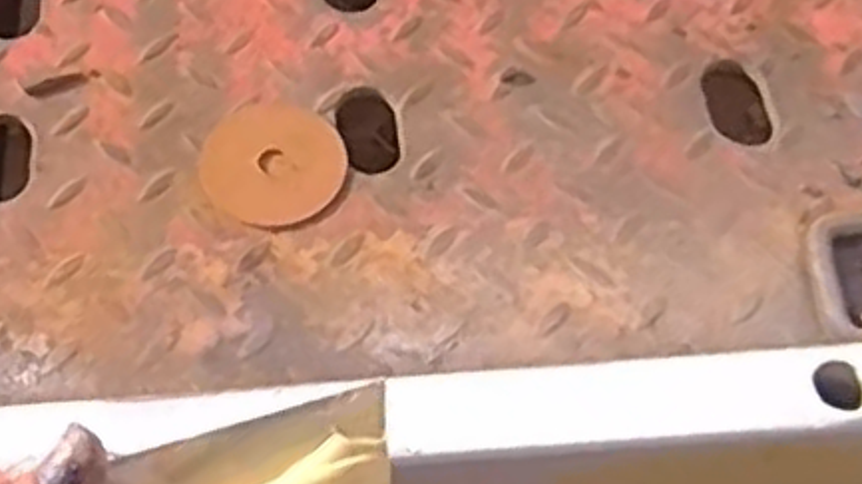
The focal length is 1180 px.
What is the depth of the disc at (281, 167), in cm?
61.7
